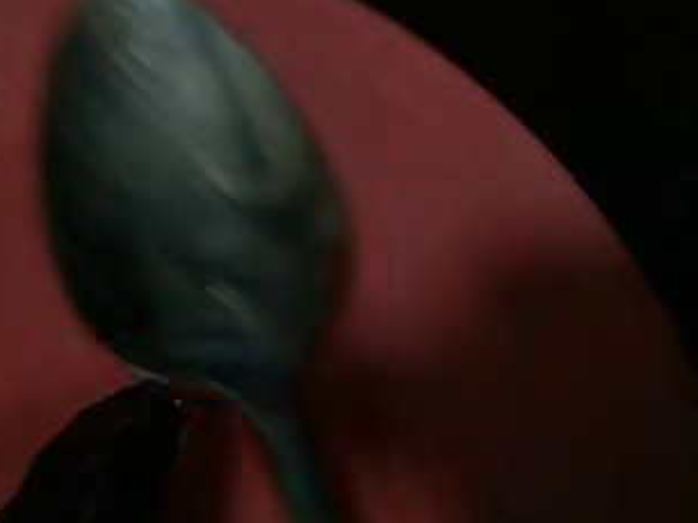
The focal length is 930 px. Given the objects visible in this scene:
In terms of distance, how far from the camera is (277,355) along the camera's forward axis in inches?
4.35

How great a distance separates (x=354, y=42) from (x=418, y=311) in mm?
42

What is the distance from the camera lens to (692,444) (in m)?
0.109

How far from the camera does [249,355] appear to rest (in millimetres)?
110

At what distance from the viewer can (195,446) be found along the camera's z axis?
109 millimetres

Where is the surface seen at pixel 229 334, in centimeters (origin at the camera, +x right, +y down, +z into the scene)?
(-1.4, 0.9, 11.1)

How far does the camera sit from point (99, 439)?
93mm

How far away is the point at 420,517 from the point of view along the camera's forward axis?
0.103 metres

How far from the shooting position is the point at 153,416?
101mm

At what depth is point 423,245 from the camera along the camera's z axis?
127 mm

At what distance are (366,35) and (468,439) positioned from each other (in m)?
0.061

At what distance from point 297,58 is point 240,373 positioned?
50 millimetres

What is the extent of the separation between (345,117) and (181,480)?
0.056m

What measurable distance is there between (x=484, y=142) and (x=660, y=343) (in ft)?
0.123

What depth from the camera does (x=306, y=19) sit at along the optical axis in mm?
138

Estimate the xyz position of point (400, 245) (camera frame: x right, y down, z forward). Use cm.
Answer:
(0.7, -0.2, 12.7)

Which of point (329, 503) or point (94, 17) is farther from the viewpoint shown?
point (94, 17)

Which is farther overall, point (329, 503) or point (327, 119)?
point (327, 119)

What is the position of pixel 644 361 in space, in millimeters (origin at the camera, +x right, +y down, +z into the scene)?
(38, 13, 116)

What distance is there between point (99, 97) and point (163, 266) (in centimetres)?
2.8
